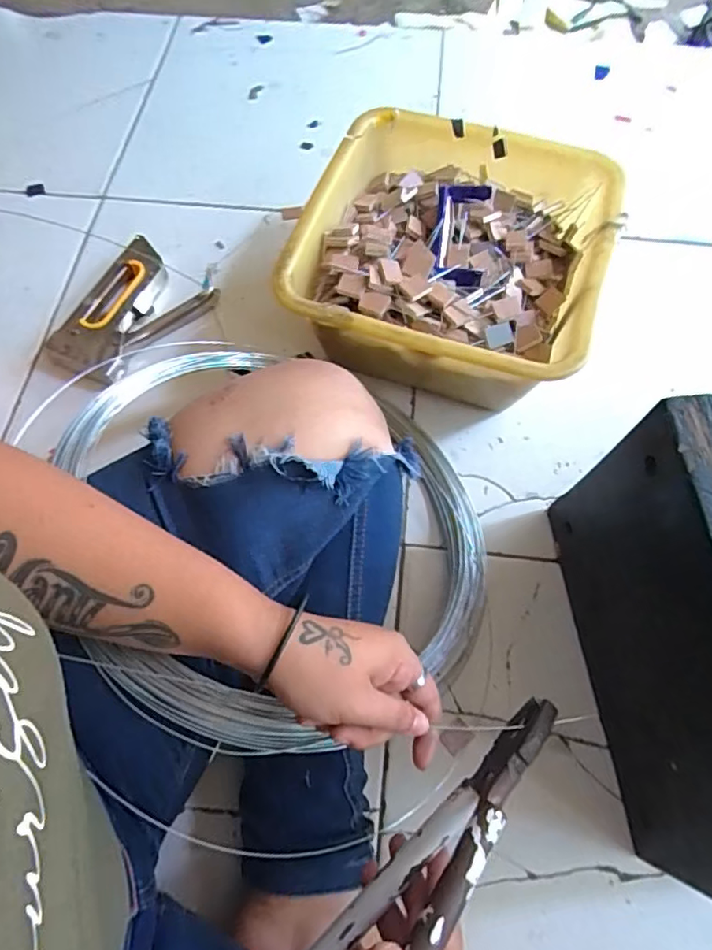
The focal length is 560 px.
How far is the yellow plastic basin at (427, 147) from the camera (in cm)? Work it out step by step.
Opposite edges: (283, 246), (595, 324)
True size ≈ 32.4 cm
Apparent size = √((595 - 283)² + (324 - 246)²) = 322 px
Depth = focal length × true size / apparent size = 560 × 32.4 / 322 = 56.3 cm
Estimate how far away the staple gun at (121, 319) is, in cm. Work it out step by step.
Opposite edges: (157, 252), (58, 367)
True size ≈ 16.5 cm
Apparent size = √((157 - 58)² + (367 - 252)²) = 152 px
Depth = focal length × true size / apparent size = 560 × 16.5 / 152 = 60.8 cm
